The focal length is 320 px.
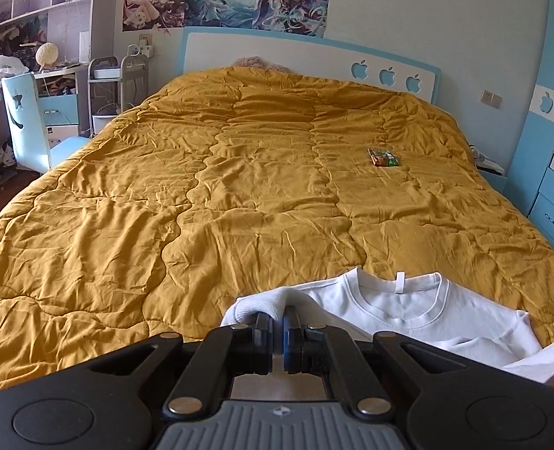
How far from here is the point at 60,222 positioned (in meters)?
0.536

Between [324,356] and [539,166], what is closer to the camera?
[324,356]

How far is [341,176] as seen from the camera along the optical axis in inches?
37.09

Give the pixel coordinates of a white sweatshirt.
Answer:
[443,315]

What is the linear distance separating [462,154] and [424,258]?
3.570ft

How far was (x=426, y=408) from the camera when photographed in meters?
0.054

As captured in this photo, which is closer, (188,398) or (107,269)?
(188,398)

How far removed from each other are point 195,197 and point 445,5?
1.917 m

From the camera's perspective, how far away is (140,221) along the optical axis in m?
0.573

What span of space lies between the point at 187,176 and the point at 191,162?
0.097 m

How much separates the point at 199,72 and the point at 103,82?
535 mm

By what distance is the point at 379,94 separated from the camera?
1.515 metres

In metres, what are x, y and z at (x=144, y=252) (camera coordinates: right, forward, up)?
(-0.220, 0.502, -0.045)

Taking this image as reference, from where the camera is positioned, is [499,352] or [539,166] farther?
[539,166]

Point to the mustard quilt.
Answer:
(236, 207)

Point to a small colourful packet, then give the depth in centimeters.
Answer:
(383, 159), 112.3 centimeters

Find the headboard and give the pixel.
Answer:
[309,56]

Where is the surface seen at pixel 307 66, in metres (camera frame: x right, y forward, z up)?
(0.173, 1.674, 0.900)

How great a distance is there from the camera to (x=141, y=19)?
155.0 centimetres

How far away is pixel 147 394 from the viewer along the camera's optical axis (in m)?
0.064

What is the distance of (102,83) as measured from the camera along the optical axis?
1412 mm
